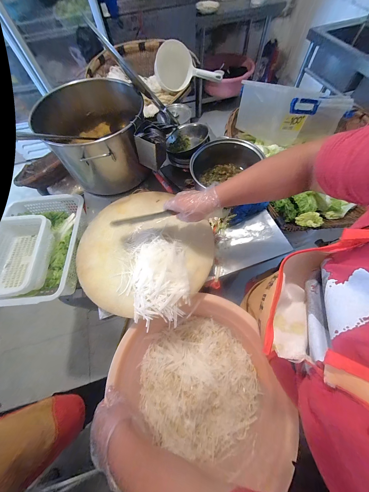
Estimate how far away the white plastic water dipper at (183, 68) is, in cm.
77.1
